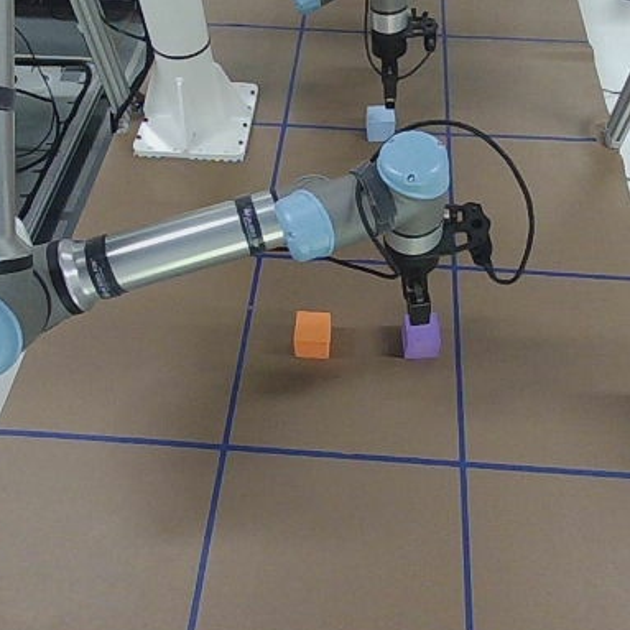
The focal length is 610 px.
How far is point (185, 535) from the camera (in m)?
0.94
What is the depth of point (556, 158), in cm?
141.0
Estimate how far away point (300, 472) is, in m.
0.99
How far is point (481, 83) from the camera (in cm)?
157.0
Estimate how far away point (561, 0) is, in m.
1.79
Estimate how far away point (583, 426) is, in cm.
103.6
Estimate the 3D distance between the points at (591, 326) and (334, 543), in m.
0.62
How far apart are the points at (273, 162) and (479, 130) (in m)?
0.51
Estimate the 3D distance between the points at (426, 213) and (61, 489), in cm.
74.6
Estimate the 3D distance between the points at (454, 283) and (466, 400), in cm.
24.9
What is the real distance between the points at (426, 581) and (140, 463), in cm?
49.1
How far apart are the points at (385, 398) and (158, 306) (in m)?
0.47
